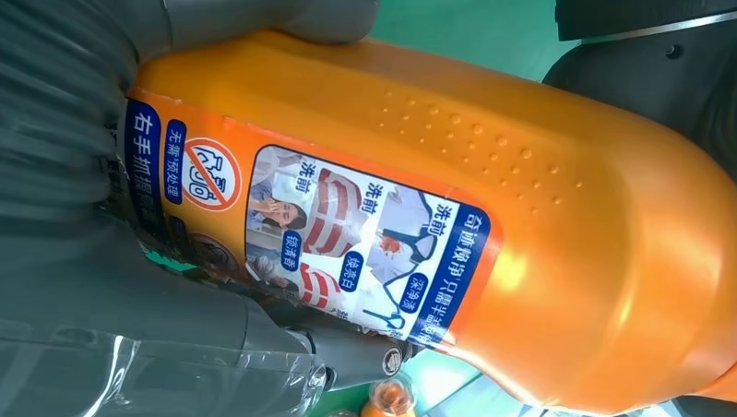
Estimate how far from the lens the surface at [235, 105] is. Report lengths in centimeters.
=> 9.4 centimeters
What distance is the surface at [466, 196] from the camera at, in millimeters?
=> 87 millimeters
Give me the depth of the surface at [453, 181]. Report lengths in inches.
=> 3.4 inches
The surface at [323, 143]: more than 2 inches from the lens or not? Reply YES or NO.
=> YES
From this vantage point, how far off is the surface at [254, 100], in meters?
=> 0.094 meters
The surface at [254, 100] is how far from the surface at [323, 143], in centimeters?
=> 2.0 centimeters
